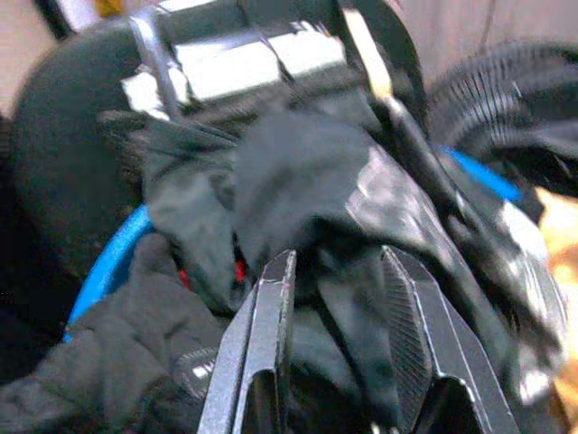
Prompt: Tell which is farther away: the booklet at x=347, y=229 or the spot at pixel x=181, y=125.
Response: This image doesn't seem to have a booklet in it.

Prompt: Judging by depth only, is the spot at pixel x=304, y=77 nearer to the viewer than the black garment at x=307, y=173? Yes or no?
Response: no

